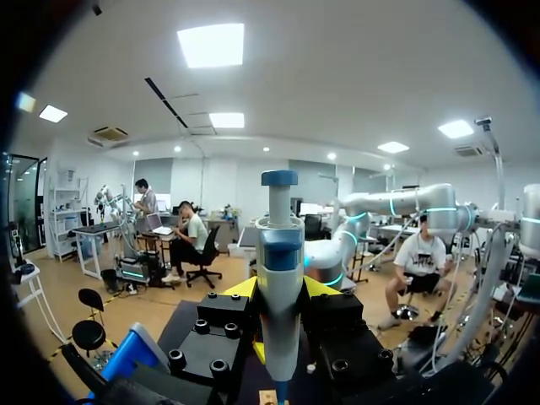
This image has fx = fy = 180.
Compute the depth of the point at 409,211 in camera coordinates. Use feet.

~1.8 feet

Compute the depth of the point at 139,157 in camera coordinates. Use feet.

~13.8 feet

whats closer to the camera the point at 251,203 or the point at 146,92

The point at 146,92

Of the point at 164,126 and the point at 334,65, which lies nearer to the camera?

The point at 334,65

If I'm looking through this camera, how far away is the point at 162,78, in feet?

~4.3 feet

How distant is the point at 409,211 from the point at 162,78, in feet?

~8.2 feet

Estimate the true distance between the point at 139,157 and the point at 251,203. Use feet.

~13.2 feet

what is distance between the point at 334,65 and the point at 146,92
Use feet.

~7.5 feet

